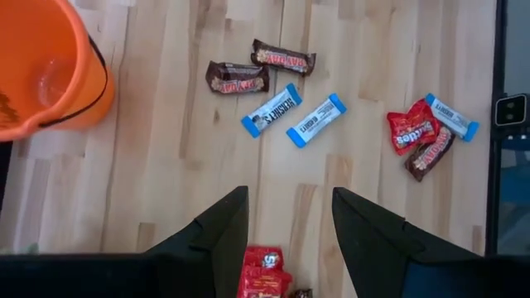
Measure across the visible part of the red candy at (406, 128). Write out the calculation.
Actual span ≈ 7.0 cm
Opposite edges: (391, 135), (434, 117)
Span in pixels = √((434 - 391)² + (135 - 117)²) = 47 px
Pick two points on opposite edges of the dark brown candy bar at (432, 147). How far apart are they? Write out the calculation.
Actual span ≈ 8.9 cm
Opposite edges: (410, 173), (449, 130)
Span in pixels = √((449 - 410)² + (173 - 130)²) = 58 px
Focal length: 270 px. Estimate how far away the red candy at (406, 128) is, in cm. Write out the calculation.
Depth = focal length × actual span / span in pixels = 270 × 7.0 / 47 = 40.2 cm
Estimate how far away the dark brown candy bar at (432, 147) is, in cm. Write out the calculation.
Depth = focal length × actual span / span in pixels = 270 × 8.9 / 58 = 41.4 cm
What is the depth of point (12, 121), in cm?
31.2
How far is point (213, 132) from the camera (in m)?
0.399
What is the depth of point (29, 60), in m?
0.353
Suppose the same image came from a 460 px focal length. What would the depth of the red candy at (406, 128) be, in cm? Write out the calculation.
Depth = focal length × actual span / span in pixels = 460 × 7.0 / 47 = 68.5 cm
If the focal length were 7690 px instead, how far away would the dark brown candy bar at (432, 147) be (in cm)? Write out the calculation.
Depth = focal length × actual span / span in pixels = 7690 × 8.9 / 58 = 1180.0 cm
